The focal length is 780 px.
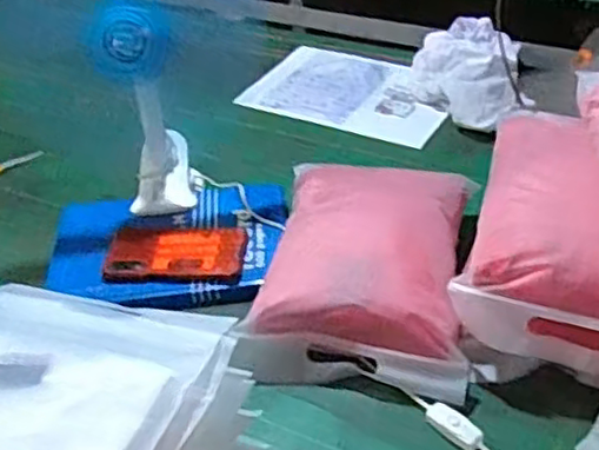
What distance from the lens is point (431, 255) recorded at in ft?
2.693

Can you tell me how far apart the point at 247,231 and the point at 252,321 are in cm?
18.0

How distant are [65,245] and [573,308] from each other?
0.583m

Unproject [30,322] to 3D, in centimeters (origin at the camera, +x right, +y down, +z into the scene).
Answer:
(-23.3, 8.4, 68.2)

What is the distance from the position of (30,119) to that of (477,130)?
780mm

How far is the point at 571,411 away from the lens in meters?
0.740

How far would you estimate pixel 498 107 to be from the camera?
1112 millimetres

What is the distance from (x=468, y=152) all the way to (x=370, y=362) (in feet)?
1.541

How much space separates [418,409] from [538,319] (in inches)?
5.63

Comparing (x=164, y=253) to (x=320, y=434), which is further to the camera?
(x=164, y=253)

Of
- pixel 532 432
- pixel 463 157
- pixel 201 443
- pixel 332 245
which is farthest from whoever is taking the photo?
pixel 463 157

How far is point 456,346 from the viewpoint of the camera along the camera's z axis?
0.755 meters

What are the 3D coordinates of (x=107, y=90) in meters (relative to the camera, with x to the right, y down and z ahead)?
(-0.338, -0.238, 1.382)

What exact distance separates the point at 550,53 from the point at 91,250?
2.628 feet

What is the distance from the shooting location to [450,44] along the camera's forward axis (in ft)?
4.065

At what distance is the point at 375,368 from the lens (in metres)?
0.771

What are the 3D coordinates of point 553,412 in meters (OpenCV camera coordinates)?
(0.245, 0.181, 0.739)

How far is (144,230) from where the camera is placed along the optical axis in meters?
0.955

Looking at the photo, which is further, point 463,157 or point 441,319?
point 463,157

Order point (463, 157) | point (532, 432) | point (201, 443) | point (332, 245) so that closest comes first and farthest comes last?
point (201, 443) → point (532, 432) → point (332, 245) → point (463, 157)

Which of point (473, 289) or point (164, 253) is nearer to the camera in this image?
point (473, 289)

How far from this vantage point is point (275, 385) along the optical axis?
0.785m

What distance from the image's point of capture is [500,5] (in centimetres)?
210.6
